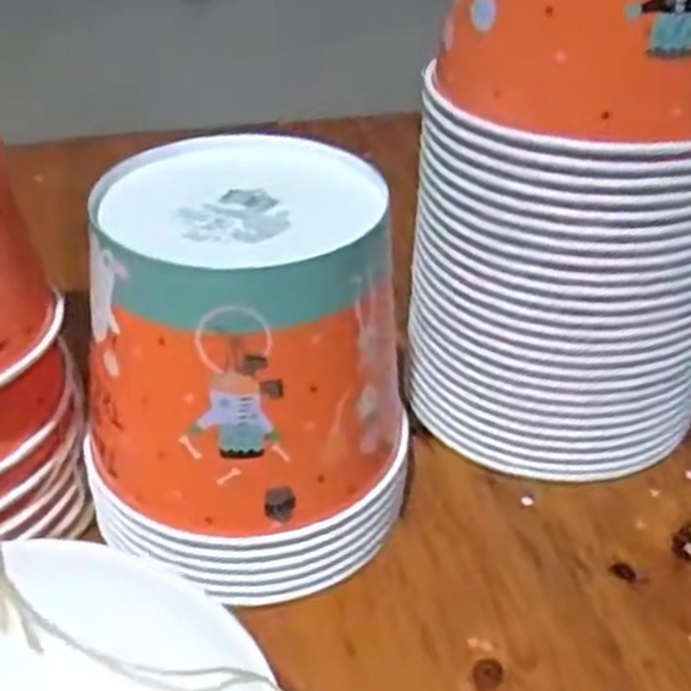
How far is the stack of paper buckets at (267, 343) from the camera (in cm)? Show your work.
Edge pixels: (249, 134), (249, 607)
Actual size ~ 22.7 cm
Apparent size = 607 - 134 = 473 px
Focal length ~ 950 px
Distance from the camera = focal length * actual size / apparent size = 950 * 22.7 / 473 = 45.6 cm
